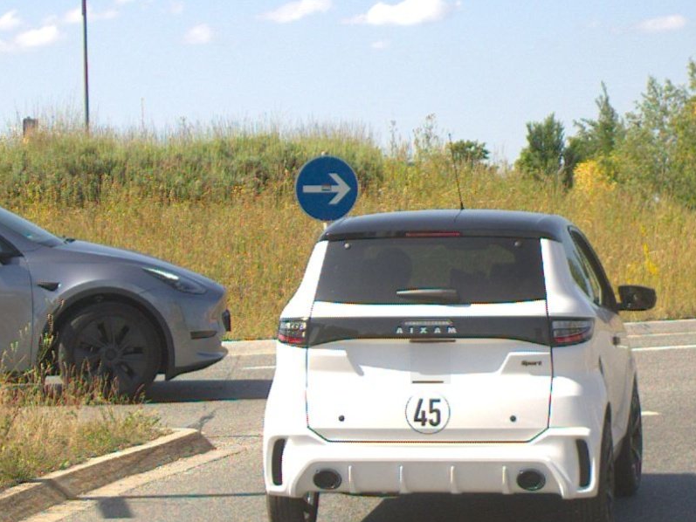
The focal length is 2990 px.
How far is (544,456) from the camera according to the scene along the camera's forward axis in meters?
12.8

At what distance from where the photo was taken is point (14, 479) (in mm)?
14422

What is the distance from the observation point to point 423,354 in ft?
42.5

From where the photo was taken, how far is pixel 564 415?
42.4ft

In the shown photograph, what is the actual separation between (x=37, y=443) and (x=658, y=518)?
327cm

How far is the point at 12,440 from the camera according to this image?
50.4 ft

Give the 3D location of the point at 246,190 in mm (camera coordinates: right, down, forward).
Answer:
(-1109, -763, 32742)

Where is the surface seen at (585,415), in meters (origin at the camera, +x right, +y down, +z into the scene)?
(1.01, 0.65, 12.75)

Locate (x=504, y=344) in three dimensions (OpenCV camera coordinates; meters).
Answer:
(0.67, 0.36, 12.80)

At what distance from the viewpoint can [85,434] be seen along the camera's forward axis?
53.8 ft

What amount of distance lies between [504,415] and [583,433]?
0.35 metres

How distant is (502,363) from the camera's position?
42.3 ft

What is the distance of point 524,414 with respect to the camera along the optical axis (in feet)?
41.8

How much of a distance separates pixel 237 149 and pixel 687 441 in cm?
1680

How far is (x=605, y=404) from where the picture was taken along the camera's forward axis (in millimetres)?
12786

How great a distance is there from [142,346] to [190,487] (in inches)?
201

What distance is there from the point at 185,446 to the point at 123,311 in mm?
3860
